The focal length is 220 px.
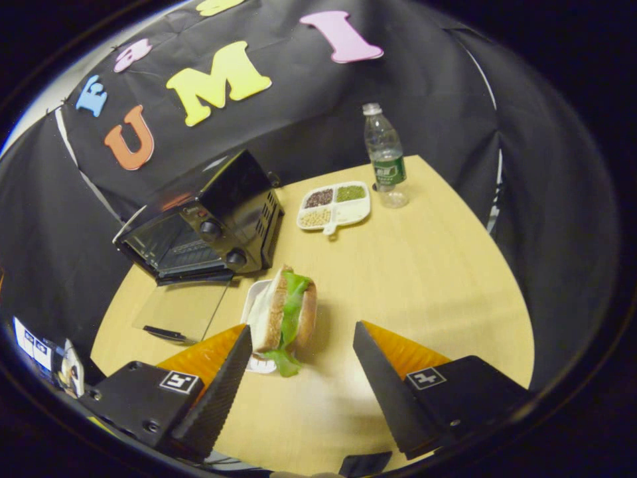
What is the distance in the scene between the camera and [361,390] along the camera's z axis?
0.596 feet

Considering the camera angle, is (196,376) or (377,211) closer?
(196,376)

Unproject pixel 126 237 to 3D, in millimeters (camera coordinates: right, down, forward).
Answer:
(-428, -8, 335)

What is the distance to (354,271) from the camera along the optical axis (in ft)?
1.064

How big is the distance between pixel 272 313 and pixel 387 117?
0.686m

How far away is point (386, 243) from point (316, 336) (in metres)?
0.198

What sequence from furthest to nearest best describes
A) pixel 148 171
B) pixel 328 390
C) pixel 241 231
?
pixel 148 171
pixel 241 231
pixel 328 390

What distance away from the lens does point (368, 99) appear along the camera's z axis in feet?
1.671

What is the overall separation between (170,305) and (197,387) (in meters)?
0.477

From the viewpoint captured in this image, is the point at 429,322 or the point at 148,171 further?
the point at 148,171

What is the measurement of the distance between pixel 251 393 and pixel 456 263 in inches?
14.08

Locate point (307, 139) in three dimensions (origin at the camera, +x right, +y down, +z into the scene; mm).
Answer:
(-27, -368, 625)

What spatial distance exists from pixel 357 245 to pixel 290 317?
0.706 feet

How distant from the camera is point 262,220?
0.402 m

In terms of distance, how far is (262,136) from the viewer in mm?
619

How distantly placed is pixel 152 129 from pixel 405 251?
1.002 m

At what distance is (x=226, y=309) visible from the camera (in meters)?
0.344

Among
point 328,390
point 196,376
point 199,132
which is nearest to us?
point 196,376

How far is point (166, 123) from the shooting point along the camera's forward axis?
0.554 m

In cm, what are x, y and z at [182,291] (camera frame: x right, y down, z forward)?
(-32.4, 14.3, 42.6)

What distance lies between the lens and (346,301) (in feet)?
0.943

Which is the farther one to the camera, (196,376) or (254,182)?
(254,182)

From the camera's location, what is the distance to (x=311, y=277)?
1.122ft
